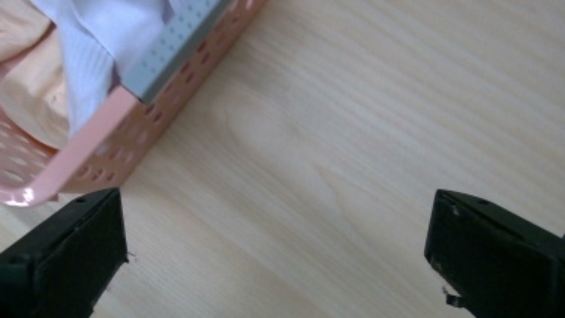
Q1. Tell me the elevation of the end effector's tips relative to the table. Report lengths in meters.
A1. 0.092 m

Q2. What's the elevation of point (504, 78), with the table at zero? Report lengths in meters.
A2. 0.000 m

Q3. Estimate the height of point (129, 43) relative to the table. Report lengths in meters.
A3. 0.039 m

